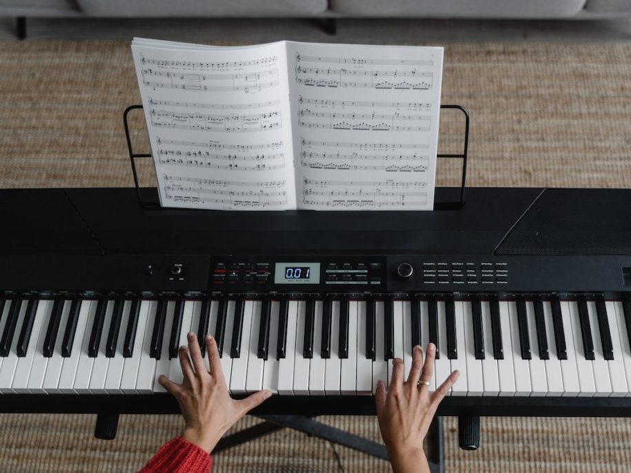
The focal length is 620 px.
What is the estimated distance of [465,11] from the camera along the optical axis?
261 centimetres

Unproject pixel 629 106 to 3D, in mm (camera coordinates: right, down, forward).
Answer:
(1258, -522, 2481)

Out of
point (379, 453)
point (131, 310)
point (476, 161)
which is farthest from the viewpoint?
point (476, 161)

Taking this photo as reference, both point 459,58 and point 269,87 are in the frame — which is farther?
point 459,58

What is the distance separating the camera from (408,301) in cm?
145

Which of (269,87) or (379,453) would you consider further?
(379,453)

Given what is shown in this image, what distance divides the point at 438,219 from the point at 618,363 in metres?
0.51

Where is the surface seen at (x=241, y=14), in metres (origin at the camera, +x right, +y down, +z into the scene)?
(-0.32, -0.97, 2.72)

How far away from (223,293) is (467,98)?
61.0 inches

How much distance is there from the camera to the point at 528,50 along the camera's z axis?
2.66m

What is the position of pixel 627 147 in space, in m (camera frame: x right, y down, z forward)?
(1.20, -0.34, 2.38)

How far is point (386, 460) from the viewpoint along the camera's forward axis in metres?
1.96

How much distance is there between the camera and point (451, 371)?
1375mm

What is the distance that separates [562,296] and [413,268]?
0.35 metres

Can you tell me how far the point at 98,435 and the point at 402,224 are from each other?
897 mm

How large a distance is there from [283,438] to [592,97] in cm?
180

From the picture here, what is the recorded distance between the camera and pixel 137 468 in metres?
2.00

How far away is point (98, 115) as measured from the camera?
2583mm

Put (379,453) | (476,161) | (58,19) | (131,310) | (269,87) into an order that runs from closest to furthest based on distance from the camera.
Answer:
(269,87) < (131,310) < (379,453) < (476,161) < (58,19)

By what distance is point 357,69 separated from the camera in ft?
3.94

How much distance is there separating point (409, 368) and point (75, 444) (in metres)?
1.25

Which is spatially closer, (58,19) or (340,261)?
(340,261)

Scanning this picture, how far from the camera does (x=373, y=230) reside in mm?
1478
